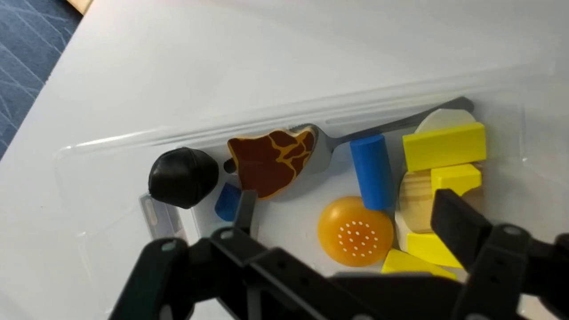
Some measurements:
Input: I need to know which of the blue block at x=373, y=173 and the lunchbox at x=291, y=227 is farther from the camera.
[1] the blue block
[2] the lunchbox
Output: 2
Input: in the picture how much farther away pixel x=154, y=101 is than the orange dome at x=356, y=235
[1] 3.5 in
[2] 1.7 in
Output: 2
Input: Say the depth of pixel x=342, y=142.
[1] 17.7 in
[2] 11.5 in
Output: 2
Input: So how far away from us is pixel x=346, y=15 in this picture?
[1] 22.4 in
[2] 10.8 in
Output: 2
Input: Say how far the orange dome at x=356, y=235 is from the blue block at x=373, y=173.
[1] 3.8 in
[2] 2.2 in
[3] 1.3 in
Output: 2
